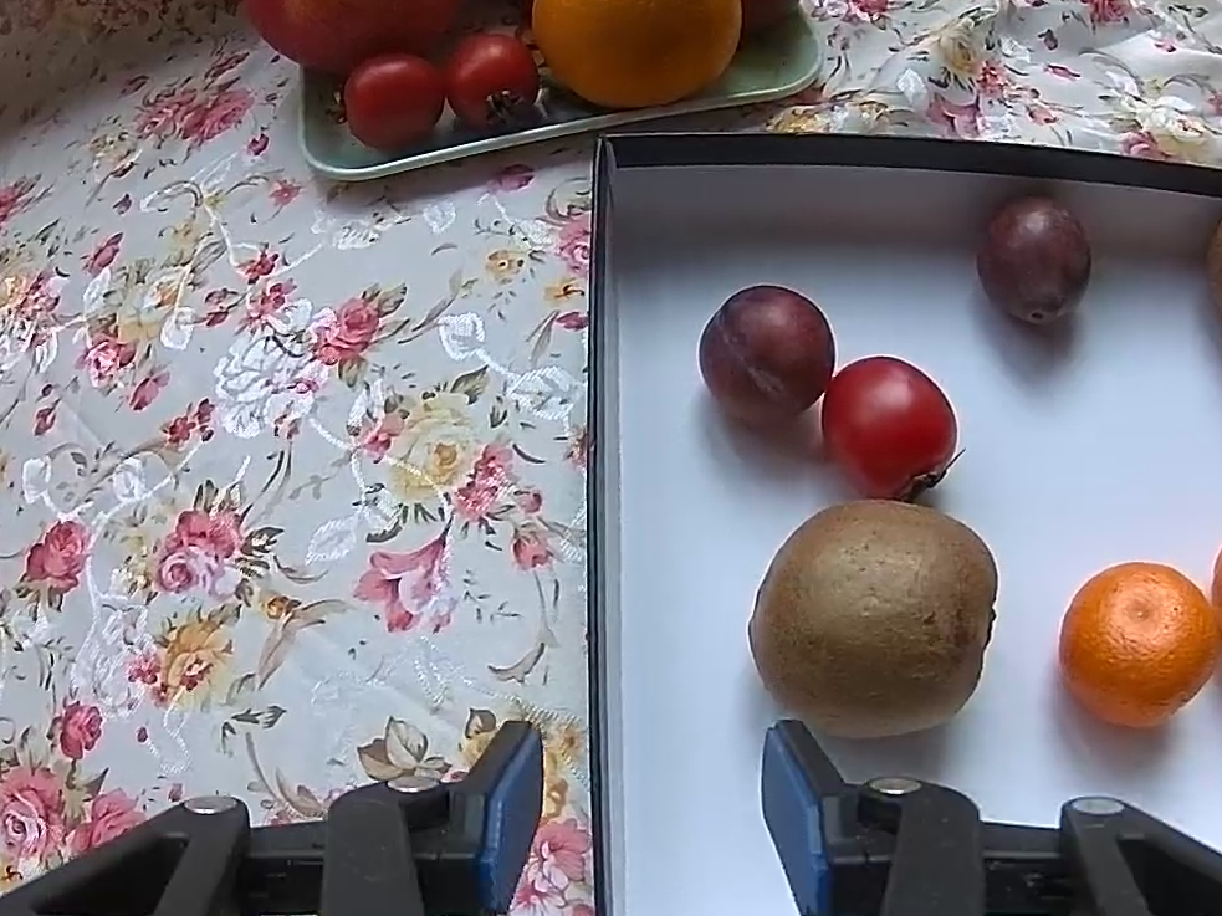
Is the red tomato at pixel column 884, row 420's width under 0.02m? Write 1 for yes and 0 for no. 0
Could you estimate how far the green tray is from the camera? It's roughly 0.302m from the lens.
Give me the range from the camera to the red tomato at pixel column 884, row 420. Roughly 0.222m.
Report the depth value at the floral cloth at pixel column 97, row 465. Somewhere near 0.252m.
